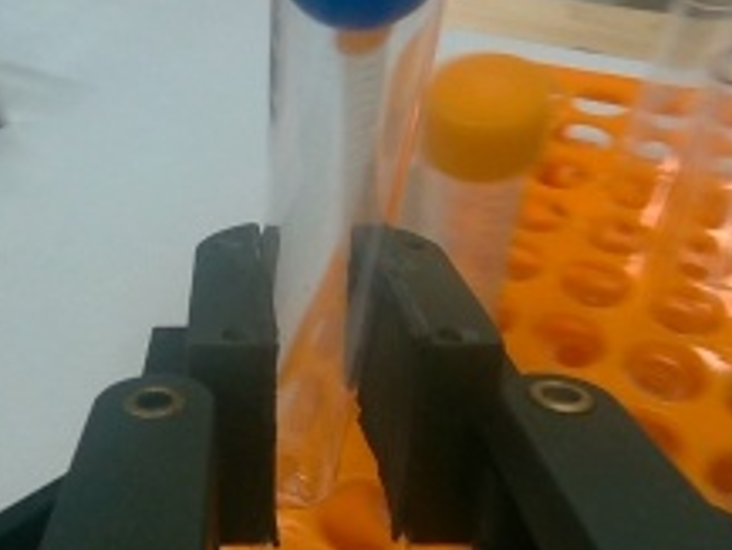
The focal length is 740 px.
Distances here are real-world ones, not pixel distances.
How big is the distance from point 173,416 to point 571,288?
0.512 ft

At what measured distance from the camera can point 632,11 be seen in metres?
0.462

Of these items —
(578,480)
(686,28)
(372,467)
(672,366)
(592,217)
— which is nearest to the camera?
(578,480)

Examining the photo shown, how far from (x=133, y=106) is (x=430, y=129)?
0.964 ft

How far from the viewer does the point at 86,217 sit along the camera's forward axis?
0.309m

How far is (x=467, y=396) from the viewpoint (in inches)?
3.08

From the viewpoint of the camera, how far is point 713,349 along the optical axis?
187 mm

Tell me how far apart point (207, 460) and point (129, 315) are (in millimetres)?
216

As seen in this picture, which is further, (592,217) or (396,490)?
(592,217)

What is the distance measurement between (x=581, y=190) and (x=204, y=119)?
20.2 centimetres

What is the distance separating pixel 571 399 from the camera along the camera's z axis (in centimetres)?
7.7

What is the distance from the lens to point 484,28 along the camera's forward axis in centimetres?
46.4

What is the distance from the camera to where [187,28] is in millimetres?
440

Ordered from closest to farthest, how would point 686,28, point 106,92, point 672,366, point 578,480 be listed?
1. point 578,480
2. point 672,366
3. point 106,92
4. point 686,28

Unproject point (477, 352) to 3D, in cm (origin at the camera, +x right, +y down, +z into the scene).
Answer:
(1.1, 0.8, 7.7)

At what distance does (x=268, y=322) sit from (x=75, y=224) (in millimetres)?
256

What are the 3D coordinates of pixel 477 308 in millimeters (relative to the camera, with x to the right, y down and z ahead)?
(12, 4, 84)

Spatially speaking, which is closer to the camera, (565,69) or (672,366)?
(672,366)

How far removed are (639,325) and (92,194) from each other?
0.235 meters

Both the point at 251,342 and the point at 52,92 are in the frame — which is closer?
the point at 251,342

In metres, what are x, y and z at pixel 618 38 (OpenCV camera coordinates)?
(0.141, -0.134, 0.446)

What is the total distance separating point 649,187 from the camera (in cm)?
23.4

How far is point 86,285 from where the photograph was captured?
0.278 m
